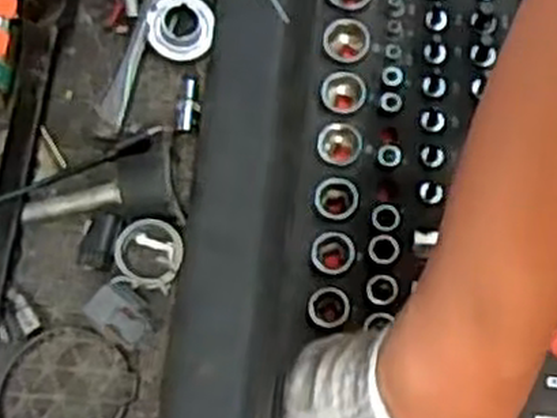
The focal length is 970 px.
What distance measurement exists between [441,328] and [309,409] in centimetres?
10.1

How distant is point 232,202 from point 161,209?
0.03 meters

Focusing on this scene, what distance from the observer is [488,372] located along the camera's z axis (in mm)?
384

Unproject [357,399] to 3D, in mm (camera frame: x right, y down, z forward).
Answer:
(35, 84, 428)

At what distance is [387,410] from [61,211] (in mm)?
169

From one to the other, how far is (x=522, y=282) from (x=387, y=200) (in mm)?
236

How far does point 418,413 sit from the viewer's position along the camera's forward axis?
408mm

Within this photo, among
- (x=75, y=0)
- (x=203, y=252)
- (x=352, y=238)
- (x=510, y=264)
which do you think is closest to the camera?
(x=510, y=264)

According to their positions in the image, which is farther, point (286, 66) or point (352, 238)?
point (352, 238)

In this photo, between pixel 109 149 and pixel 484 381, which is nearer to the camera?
pixel 484 381

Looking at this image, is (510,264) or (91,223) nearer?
(510,264)

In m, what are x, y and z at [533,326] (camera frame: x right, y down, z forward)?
(0.099, 0.046, 0.369)

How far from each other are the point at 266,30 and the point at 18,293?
6.32 inches

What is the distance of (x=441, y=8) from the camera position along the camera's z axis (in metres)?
0.62

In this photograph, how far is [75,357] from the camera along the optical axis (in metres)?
0.44

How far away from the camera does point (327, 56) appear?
631 millimetres

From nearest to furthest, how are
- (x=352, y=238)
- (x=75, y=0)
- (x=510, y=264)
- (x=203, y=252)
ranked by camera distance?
(x=510, y=264)
(x=203, y=252)
(x=75, y=0)
(x=352, y=238)

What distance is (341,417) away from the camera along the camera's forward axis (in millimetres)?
441

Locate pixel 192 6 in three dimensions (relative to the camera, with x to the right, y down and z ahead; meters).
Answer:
(-0.041, -0.098, 0.470)

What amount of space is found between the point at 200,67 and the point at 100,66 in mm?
51

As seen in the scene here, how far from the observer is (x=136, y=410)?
426 millimetres

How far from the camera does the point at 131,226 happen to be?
43.8cm

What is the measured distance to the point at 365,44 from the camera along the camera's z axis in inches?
24.55
